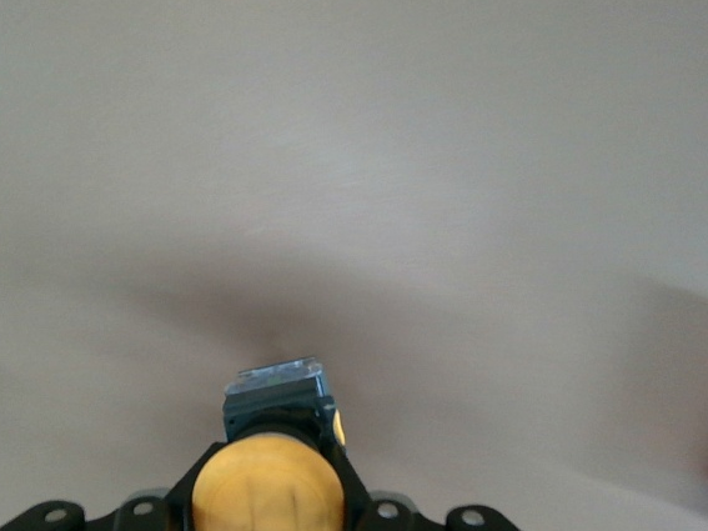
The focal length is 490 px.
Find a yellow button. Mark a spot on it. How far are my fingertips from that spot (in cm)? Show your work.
Where the fingertips would meet: pixel (279, 471), depth ≈ 16.4 cm
Yellow button: pixel (267, 499), depth ≈ 11.9 cm
Ahead = object depth − fingertip depth = 11.9 − 16.4 = -4.5 cm
Right of the fingertips ≈ 0.0 cm
Down from the fingertips ≈ -1.0 cm
Straight-line distance = √(ahead² + right² + down²) = √((-4.5)² + 0.0² + (-1.0)²) = 4.6 cm
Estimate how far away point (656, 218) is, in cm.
24.5
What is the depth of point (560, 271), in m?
0.25
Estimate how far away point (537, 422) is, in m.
0.26
